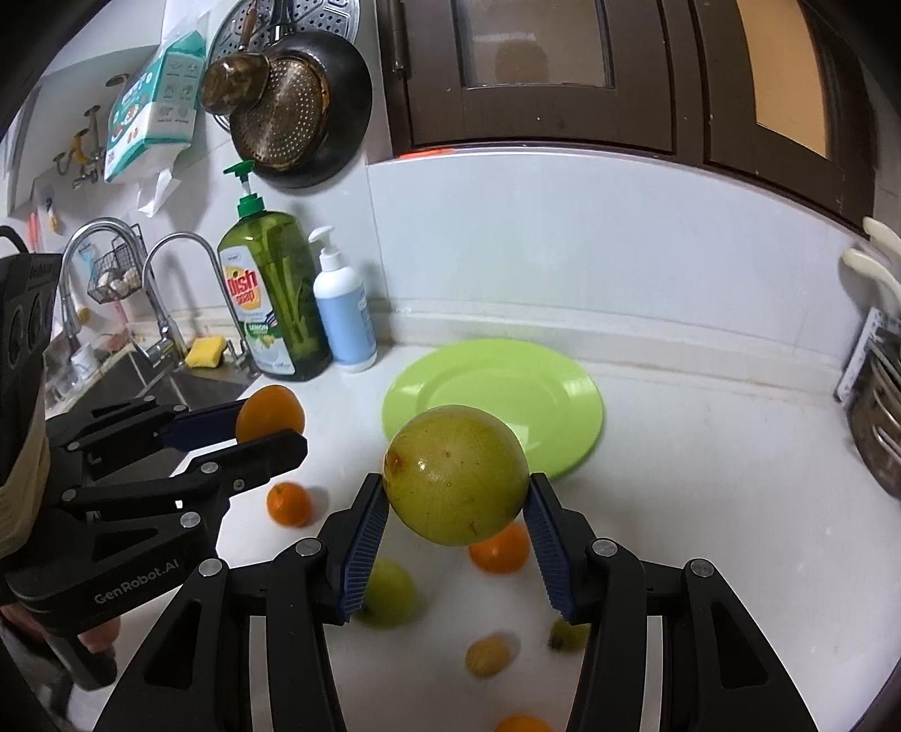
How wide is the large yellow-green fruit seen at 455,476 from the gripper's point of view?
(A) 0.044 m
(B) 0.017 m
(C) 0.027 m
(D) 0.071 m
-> (A) 0.044 m
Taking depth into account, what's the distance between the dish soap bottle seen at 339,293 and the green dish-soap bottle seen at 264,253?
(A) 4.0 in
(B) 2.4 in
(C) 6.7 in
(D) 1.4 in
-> (A) 4.0 in
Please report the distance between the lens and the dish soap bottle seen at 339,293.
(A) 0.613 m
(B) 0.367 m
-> (B) 0.367 m
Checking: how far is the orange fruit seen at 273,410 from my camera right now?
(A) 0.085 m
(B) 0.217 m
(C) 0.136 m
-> (C) 0.136 m
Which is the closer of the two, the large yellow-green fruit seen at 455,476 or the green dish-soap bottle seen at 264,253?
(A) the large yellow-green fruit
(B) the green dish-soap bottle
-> (A) the large yellow-green fruit
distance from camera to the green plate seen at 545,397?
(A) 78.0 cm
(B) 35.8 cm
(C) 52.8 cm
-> (B) 35.8 cm
